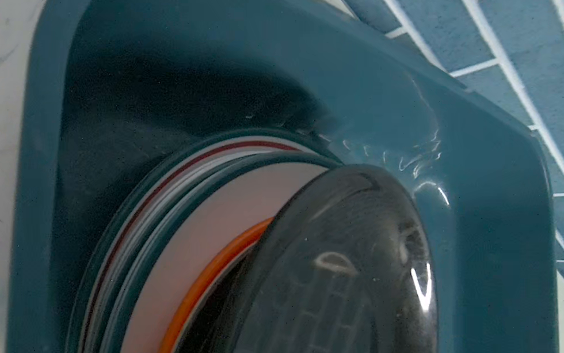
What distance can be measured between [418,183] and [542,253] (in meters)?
0.092

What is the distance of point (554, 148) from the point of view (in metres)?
0.439

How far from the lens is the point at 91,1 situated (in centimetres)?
8.8

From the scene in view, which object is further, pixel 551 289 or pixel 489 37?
pixel 489 37

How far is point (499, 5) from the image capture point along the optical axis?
325 millimetres

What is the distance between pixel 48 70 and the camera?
0.078 metres

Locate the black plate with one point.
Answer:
(323, 334)

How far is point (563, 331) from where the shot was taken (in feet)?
1.972

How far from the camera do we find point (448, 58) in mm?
371

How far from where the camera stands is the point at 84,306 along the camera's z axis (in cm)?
11.5

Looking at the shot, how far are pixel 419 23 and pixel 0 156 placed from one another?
316mm

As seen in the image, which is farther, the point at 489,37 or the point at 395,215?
the point at 489,37

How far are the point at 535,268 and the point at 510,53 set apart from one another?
0.153 metres

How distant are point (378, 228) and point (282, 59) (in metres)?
0.074

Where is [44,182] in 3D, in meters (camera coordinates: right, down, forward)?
(-0.050, 0.001, 0.074)

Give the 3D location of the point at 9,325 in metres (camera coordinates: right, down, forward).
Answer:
(-0.054, 0.027, 0.065)

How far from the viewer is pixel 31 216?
0.071m

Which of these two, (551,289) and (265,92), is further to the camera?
(551,289)
